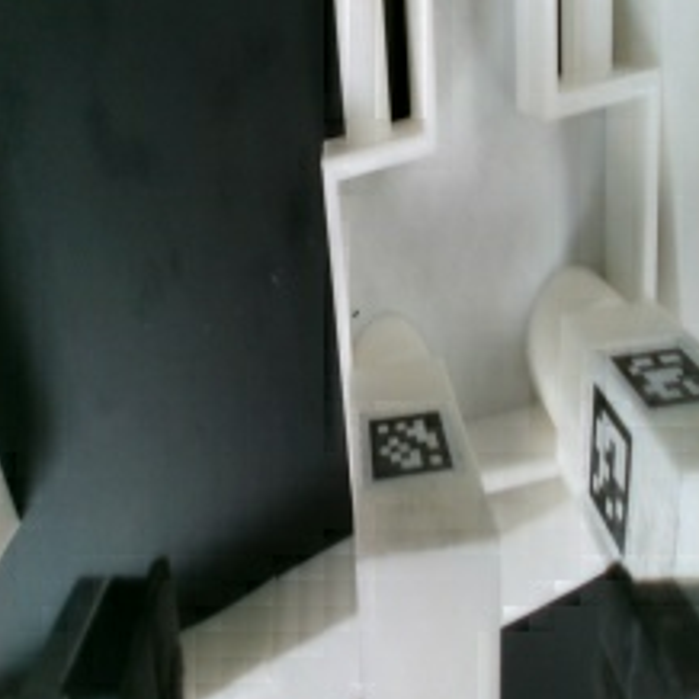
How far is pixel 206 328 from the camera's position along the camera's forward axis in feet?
0.61

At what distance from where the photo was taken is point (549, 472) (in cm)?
17.3

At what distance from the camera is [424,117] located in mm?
150

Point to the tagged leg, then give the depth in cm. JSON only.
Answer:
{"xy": [415, 472], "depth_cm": 12.2}

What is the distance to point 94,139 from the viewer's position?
17.3 cm

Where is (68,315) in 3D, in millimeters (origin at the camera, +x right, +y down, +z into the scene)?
(-101, -7, 184)

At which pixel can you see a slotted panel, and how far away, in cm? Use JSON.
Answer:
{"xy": [472, 120], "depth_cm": 17.3}

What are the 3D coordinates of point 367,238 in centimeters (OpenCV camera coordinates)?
(0.6, -2.2, 18.0)

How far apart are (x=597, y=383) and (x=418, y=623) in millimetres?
69

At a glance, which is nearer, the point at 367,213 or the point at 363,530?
the point at 363,530

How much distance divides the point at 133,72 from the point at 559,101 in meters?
0.14

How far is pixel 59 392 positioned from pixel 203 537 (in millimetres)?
61

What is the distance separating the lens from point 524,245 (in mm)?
182

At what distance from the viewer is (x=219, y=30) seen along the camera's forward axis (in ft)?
0.55

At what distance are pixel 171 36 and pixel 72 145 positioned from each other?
1.60 inches

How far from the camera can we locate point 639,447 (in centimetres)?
12.1

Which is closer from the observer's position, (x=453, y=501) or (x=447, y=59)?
(x=453, y=501)

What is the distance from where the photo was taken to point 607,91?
148 mm

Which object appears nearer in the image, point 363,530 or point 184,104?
point 363,530
